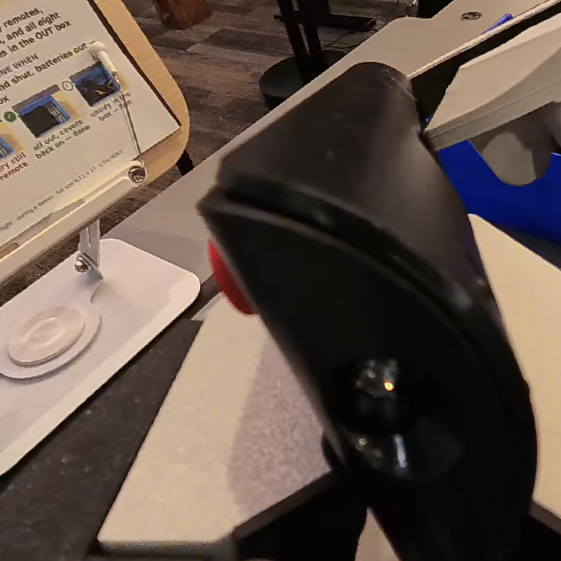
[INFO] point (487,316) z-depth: 49 millimetres
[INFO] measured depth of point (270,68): 2377 millimetres
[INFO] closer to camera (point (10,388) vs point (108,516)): Point (108,516)
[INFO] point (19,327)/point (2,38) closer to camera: Point (2,38)
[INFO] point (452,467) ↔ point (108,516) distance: 39 millimetres
